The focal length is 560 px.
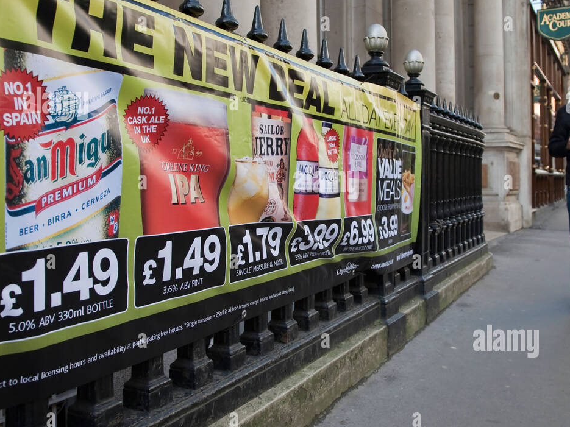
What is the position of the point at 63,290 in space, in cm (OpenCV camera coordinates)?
(-68, 24, 177)

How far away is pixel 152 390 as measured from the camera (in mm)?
2133

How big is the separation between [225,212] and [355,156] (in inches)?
57.4

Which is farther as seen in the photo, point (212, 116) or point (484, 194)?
point (484, 194)

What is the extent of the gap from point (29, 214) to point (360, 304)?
103 inches

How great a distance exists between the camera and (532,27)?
17.0 meters

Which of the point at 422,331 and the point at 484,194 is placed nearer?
the point at 422,331

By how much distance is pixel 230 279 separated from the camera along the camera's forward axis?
249cm

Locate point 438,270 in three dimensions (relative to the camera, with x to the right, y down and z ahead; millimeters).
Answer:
(1487, 551, 5304)

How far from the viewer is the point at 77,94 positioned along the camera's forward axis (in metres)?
1.82

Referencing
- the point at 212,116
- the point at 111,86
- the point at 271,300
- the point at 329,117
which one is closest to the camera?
the point at 111,86

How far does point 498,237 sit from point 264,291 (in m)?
9.47

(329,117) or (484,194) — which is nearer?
(329,117)

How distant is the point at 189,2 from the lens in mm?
2428

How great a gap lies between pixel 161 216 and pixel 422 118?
3.47 meters

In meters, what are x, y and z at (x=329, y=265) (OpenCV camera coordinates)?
(0.27, 0.32, 3.39)

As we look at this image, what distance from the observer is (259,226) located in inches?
107

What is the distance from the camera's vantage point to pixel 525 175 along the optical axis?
13923 mm

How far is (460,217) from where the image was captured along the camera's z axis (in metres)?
6.32

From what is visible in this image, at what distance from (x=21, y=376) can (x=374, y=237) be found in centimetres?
267

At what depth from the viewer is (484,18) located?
41.9 feet

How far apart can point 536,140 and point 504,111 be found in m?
4.52

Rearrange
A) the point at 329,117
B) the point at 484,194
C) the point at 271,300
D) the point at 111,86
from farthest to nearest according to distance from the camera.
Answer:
the point at 484,194 > the point at 329,117 > the point at 271,300 > the point at 111,86
